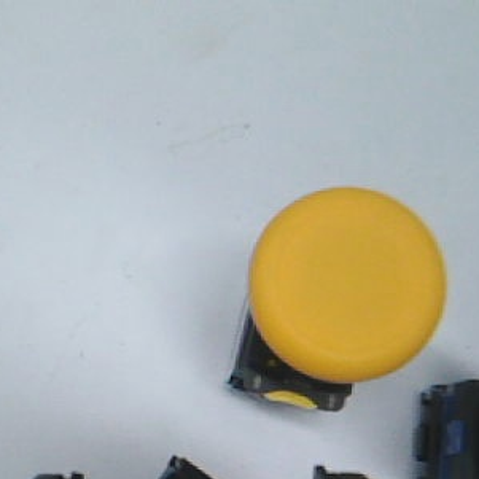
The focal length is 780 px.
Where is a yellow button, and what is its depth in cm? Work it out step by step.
Location: (346, 274)
Opposite edges: (250, 285), (444, 285)
Size in the image = 444 - 250 = 194 px
True size ≈ 3.7 cm
Depth = focal length * true size / size in the image = 780 * 3.7 / 194 = 14.9 cm
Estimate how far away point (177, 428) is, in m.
0.22
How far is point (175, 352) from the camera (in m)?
0.22
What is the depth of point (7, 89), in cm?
23.4
